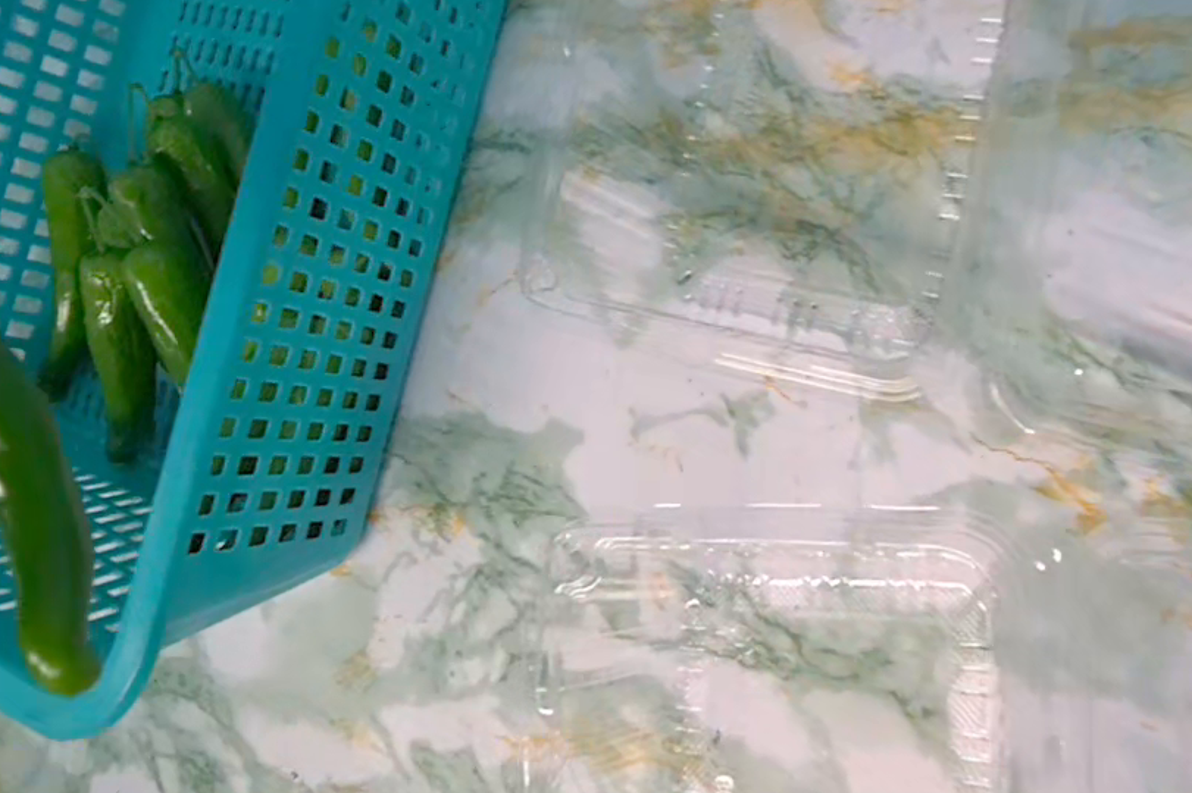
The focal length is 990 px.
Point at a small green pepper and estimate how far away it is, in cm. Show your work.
Pixel: (119, 345)
Opposite edges: (103, 250), (140, 455)
Size in the image = √((140 − 103)² + (455 − 250)²) = 208 px
Physical size ≈ 8.3 cm
Distance = focal length × physical size / size in the image = 990 × 8.3 / 208 = 39.5 cm
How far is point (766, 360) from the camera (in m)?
0.31
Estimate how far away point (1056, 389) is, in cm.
27.7
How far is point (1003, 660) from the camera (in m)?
0.27
